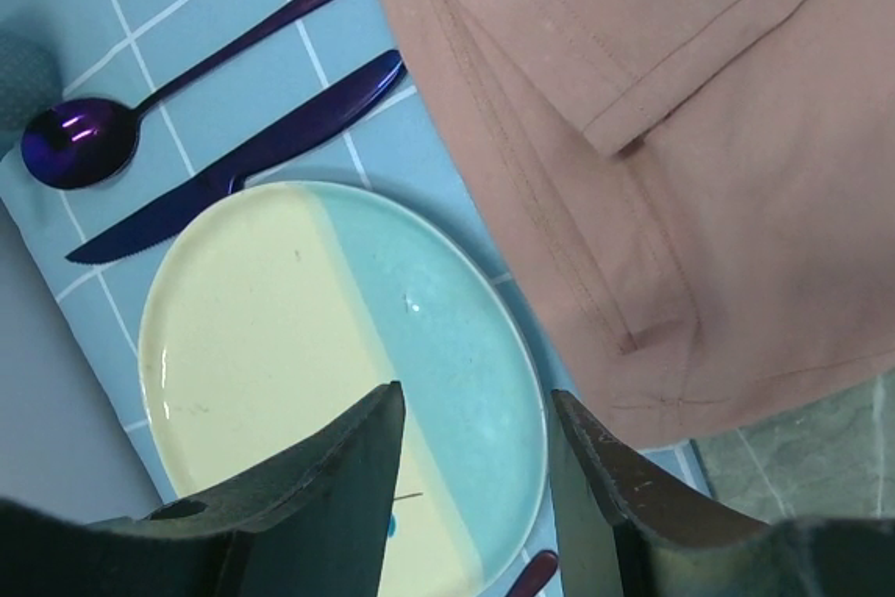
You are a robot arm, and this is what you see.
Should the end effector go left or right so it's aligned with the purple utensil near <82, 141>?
Left.
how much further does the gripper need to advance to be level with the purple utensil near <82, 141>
Approx. 15.4 centimetres.
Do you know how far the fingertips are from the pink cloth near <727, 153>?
Approx. 12.9 centimetres.
